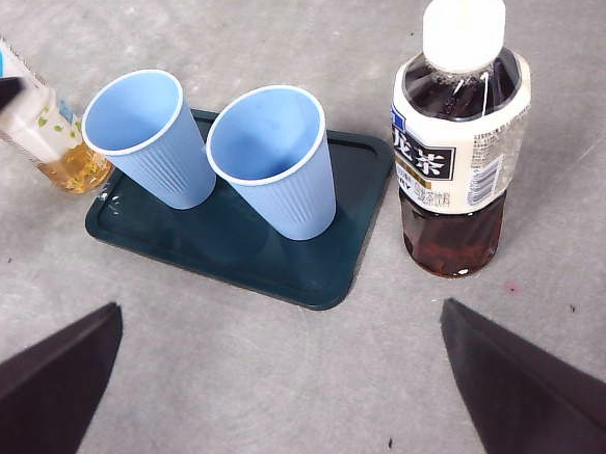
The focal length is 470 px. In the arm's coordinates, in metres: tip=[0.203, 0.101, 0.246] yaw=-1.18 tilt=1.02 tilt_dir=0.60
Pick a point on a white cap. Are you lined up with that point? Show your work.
White cap: at (464, 18)
Spot straight below the gripper: (394, 446)
Offset right in the picture ~ 0.070 m
Offset up in the picture ~ 0.124 m
Picture right, in the arm's axes = (cos(yaw), sin(yaw)) = (cos(-1.18), sin(-1.18)) = (0.381, -0.925)
Picture up, in the arm's axes = (-sin(yaw), cos(yaw)) = (0.925, 0.381)
Move = offset right * picture right + offset up * picture up = 0.070 * (0.381, -0.925) + 0.124 * (0.925, 0.381) = (0.141, -0.018) m
Goal = tip + move = (0.203, 0.101) + (0.141, -0.018) = (0.344, 0.083) m
Distance to move = sqrt(0.141**2 + (-0.018)**2) = 0.142 m
Lined up (within 0.02 m)? 0.142 >= 0.02, so no
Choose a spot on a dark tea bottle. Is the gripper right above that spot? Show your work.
Dark tea bottle: at (462, 95)
Spot straight below the gripper: (394, 446)
Offset right in the picture ~ 0.065 m
Offset up in the picture ~ 0.106 m
Picture right, in the arm's axes = (cos(yaw), sin(yaw)) = (cos(-1.18), sin(-1.18)) = (0.381, -0.925)
Picture up, in the arm's axes = (-sin(yaw), cos(yaw)) = (0.925, 0.381)
Move = offset right * picture right + offset up * picture up = 0.065 * (0.381, -0.925) + 0.106 * (0.925, 0.381) = (0.123, -0.020) m
Goal = tip + move = (0.203, 0.101) + (0.123, -0.020) = (0.326, 0.081) m
Distance to move = sqrt(0.123**2 + (-0.020)**2) = 0.125 m
Lined up (within 0.02 m)? 0.125 >= 0.02, so no
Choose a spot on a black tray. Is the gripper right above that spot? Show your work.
Black tray: at (218, 238)
Spot straight below the gripper: (394, 446)
Offset right in the picture ~ -0.126 m
Offset up in the picture ~ 0.162 m
Picture right, in the arm's axes = (cos(yaw), sin(yaw)) = (cos(-1.18), sin(-1.18)) = (0.381, -0.925)
Picture up, in the arm's axes = (-sin(yaw), cos(yaw)) = (0.925, 0.381)
Move = offset right * picture right + offset up * picture up = -0.126 * (0.381, -0.925) + 0.162 * (0.925, 0.381) = (0.102, 0.178) m
Goal = tip + move = (0.203, 0.101) + (0.102, 0.178) = (0.305, 0.279) m
Distance to move = sqrt(0.102**2 + 0.178**2) = 0.205 m
Lined up (within 0.02 m)? 0.205 >= 0.02, so no
